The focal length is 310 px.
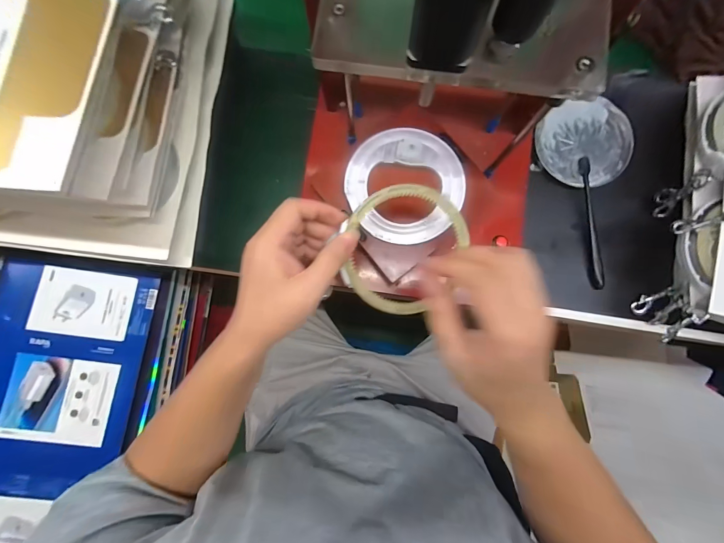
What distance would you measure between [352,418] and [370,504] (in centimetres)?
13.5

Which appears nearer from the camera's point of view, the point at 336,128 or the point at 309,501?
the point at 309,501

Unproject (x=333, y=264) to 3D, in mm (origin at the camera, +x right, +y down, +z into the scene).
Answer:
(-25, -6, 276)

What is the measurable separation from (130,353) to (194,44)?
0.409 meters

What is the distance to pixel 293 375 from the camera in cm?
55.4

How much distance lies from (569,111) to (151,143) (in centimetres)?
52.1

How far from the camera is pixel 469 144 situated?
409mm

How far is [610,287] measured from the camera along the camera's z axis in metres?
0.416

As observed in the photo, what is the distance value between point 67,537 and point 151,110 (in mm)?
360

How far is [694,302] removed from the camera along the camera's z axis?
1.186 feet

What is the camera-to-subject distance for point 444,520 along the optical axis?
26.6cm

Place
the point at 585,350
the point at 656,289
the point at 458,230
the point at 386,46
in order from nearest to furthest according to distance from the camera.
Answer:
1. the point at 386,46
2. the point at 458,230
3. the point at 656,289
4. the point at 585,350

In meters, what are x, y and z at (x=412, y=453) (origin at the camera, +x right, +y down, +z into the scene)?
(0.059, 0.214, 0.367)

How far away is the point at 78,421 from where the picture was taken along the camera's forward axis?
0.426 meters

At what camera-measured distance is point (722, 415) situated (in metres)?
0.692

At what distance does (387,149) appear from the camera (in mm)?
366

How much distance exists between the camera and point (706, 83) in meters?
0.390

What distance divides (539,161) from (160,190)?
475 millimetres

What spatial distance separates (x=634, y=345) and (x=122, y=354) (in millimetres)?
1168

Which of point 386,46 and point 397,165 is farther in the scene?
point 397,165

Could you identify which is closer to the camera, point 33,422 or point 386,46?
point 386,46

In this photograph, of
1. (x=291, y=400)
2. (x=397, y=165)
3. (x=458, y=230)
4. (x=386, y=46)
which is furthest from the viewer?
(x=291, y=400)

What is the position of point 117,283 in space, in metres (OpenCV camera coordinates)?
(-0.350, 0.017, 0.450)
